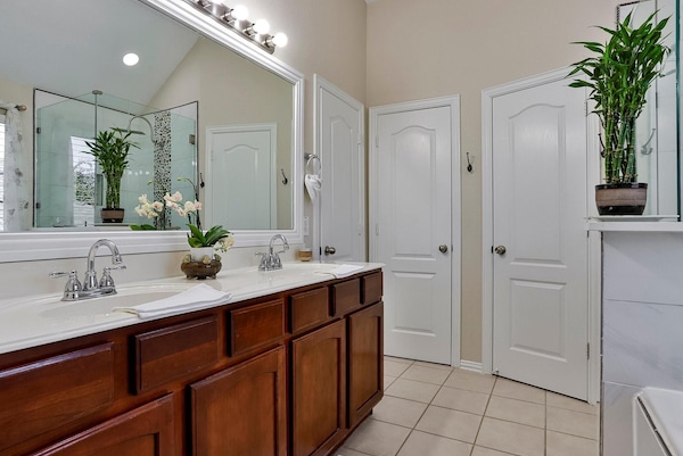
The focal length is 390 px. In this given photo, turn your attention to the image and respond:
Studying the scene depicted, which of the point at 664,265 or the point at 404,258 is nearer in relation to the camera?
the point at 664,265

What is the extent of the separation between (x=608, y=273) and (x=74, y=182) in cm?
176

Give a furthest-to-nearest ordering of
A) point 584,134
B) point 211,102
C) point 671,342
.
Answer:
point 584,134
point 211,102
point 671,342

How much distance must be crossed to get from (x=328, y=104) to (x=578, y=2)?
181 cm

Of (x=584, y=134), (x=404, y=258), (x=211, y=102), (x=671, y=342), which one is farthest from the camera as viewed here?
(x=404, y=258)

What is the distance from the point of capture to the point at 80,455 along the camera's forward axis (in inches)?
31.9

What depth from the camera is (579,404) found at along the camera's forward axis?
99.5 inches

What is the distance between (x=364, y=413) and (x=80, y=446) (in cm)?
157

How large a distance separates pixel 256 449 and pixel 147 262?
2.68ft

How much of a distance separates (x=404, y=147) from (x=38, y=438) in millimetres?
3057

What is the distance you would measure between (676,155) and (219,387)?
1.54 metres

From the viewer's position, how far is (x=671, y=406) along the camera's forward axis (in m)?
1.07

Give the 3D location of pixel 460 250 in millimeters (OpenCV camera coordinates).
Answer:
(943, 181, 3136)

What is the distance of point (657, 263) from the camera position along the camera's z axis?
115 cm

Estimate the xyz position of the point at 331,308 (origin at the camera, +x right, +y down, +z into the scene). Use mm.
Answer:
(-45, 369, 1794)

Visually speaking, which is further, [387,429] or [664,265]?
[387,429]

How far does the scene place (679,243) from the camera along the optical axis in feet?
3.68

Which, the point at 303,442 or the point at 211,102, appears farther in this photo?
the point at 211,102

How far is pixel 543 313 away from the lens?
9.07 ft

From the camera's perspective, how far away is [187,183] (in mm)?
1779

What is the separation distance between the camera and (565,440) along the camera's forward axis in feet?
6.80

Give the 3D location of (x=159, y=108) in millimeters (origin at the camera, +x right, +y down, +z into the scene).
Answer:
(-760, -499, 1648)

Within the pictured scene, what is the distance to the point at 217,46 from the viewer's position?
1.94m
